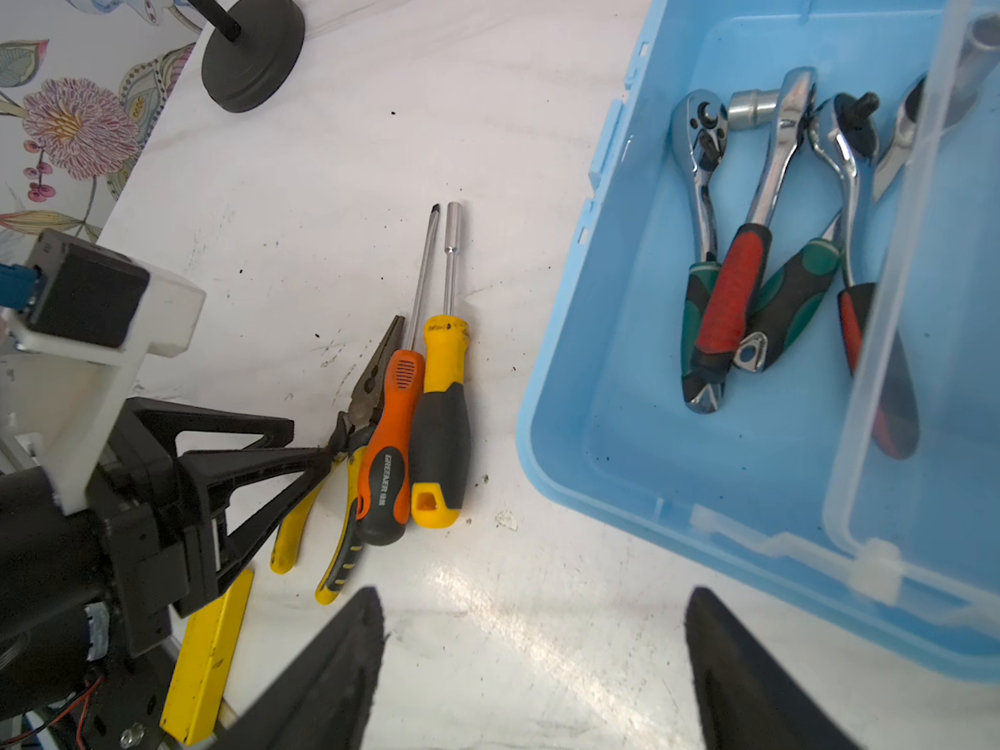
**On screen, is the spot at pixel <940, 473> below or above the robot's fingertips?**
Above.

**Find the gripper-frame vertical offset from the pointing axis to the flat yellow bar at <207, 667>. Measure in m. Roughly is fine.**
Down: 0.18 m.

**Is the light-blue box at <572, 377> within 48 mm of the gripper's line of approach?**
Yep.

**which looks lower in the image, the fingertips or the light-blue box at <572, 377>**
The fingertips.

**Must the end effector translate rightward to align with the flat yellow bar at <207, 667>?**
Nope.

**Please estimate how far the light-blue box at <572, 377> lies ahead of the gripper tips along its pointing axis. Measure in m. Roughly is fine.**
About 0.11 m.

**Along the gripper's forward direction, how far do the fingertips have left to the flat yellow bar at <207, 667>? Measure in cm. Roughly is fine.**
About 10 cm.

